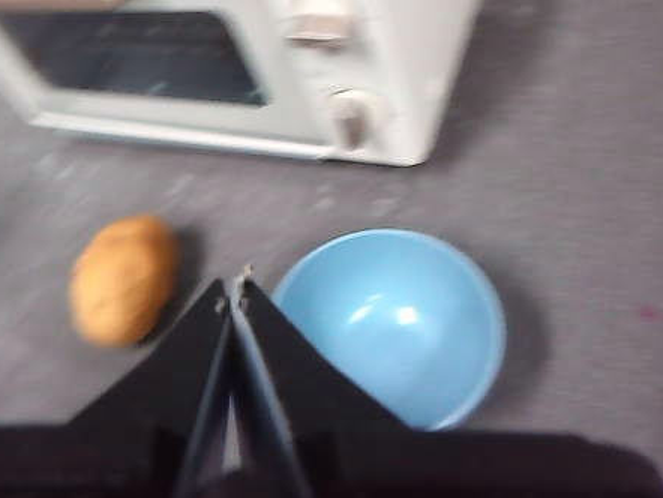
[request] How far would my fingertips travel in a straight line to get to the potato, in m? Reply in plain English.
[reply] 0.319 metres in a straight line.
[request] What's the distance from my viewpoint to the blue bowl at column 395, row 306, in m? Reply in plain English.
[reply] I'd estimate 0.404 metres.
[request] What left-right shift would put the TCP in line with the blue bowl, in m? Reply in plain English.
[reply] 0.098 metres to the right to line up with the blue bowl.
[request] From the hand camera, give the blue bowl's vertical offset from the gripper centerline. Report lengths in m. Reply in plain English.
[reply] Should be 0.153 metres down.
